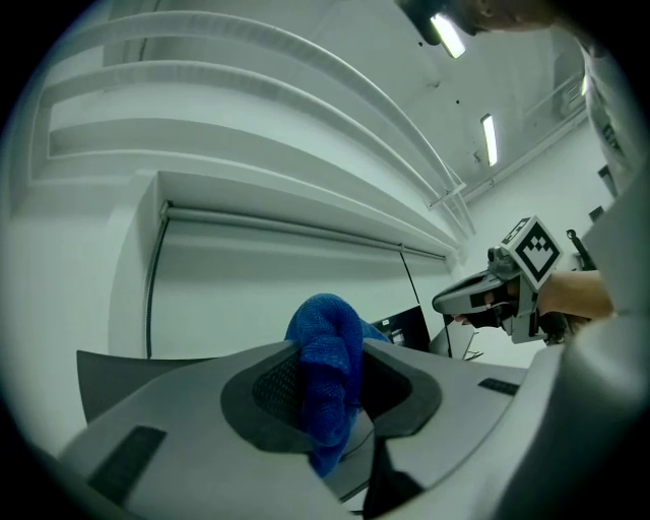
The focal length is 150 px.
the surface at (x=397, y=258) distance from lens	1398 millimetres
the cloth seen at (x=325, y=344) observed depth	79 millimetres
the surface at (x=374, y=267) depth estimate	1121 millimetres
depth reading for the surface at (x=452, y=270)	2382 millimetres
Euclidean distance the surface at (x=363, y=277) to the cloth seen at (x=325, y=344)	957 millimetres
the surface at (x=354, y=354) z-depth	85 millimetres
the surface at (x=374, y=130) depth	685 millimetres
